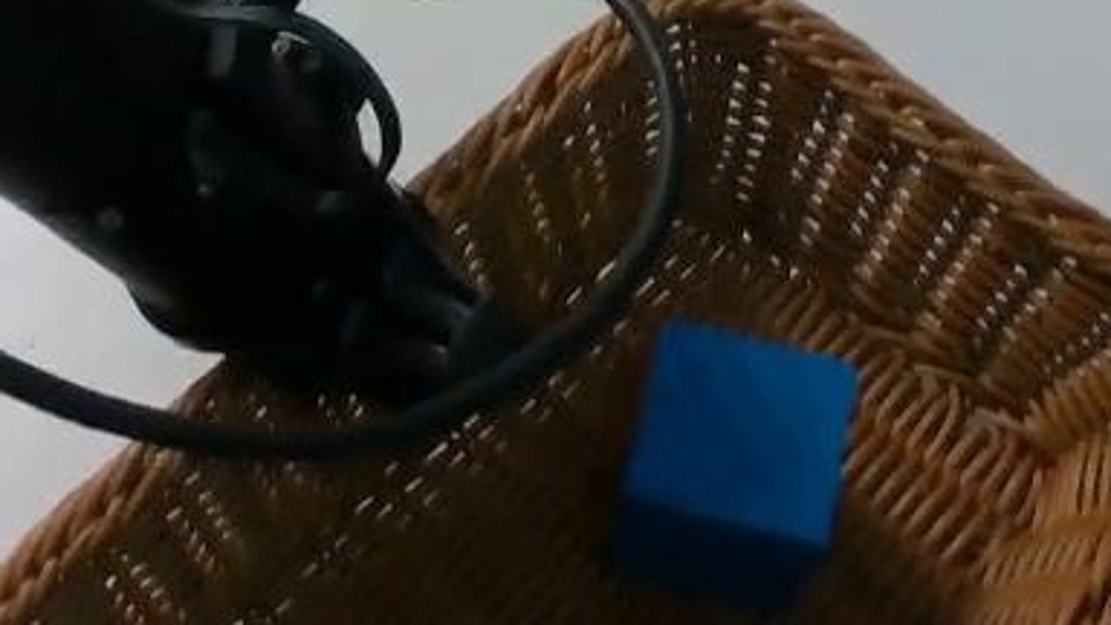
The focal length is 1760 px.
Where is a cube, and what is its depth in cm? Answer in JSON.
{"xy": [733, 458], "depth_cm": 42.6}
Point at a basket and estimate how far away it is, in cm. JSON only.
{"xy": [1103, 429], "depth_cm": 46.4}
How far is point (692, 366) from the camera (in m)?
0.440
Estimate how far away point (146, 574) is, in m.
0.433
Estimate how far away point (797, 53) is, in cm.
48.9
